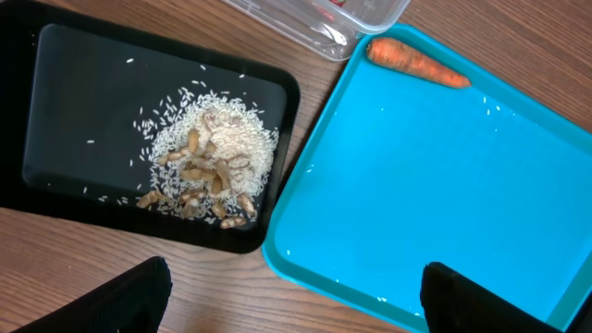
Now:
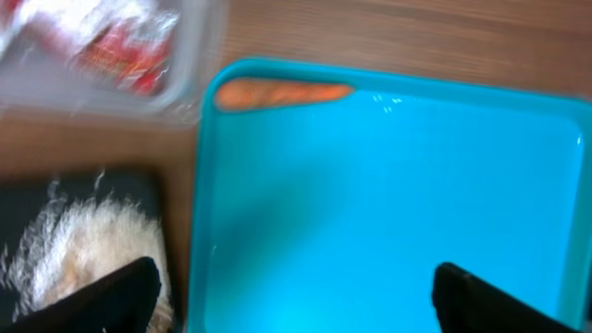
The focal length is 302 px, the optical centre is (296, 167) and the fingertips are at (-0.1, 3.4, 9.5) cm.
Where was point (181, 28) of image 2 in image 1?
out of view
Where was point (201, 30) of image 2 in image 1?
out of view
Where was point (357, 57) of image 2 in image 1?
[482, 60]
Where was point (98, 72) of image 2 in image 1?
out of view
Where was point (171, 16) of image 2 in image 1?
out of view
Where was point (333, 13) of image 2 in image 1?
[479, 16]
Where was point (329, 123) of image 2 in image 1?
[440, 105]
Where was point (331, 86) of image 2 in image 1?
[456, 75]
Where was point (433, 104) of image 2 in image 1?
[524, 123]
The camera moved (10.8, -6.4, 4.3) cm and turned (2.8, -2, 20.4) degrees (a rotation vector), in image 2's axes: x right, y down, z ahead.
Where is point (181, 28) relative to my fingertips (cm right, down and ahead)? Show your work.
Match in image 1: out of view, so can't triangulate
Estimated depth ≈ 26.2 cm
Right of the camera ≈ -10.1 cm
Down from the camera ≈ -12.2 cm
Offset = (right, down, depth) − fingertips = (-10.1, -12.2, 26.2) − (-0.1, 3.4, 9.5) = (-10.0, -15.6, 16.7) cm
Would closing now pinch that exact spot? no
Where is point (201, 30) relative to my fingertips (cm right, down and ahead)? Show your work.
Match in image 1: out of view, so can't triangulate
Estimated depth ≈ 26.7 cm
Right of the camera = (x − centre x) × depth / focal length = (201 − 296) × 26.7 / 302 = -8.4 cm
Down from the camera = (y − centre y) × depth / focal length = (30 − 167) × 26.7 / 302 = -12.1 cm
Offset = (right, down, depth) − fingertips = (-8.4, -12.1, 26.7) − (-0.1, 3.4, 9.5) = (-8.3, -15.5, 17.2) cm
Would closing now pinch that exact spot? no
